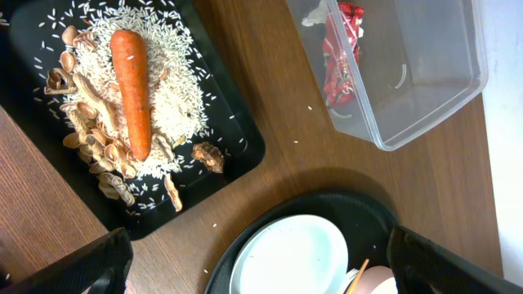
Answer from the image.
The fingertips would come level with the carrot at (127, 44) after a forward move of 19.6 cm.
The fingertips would come level with the red snack wrapper after a forward move of 24.0 cm.
The fingertips would come level with the brown chunk at (207, 154) after a forward move of 20.1 cm.
The arm's lateral step to align the jaws with the red snack wrapper is 9.0 cm to the right.
Pointing the fingers straight at the carrot calls for a shift of 12.7 cm to the left and 5.0 cm up.
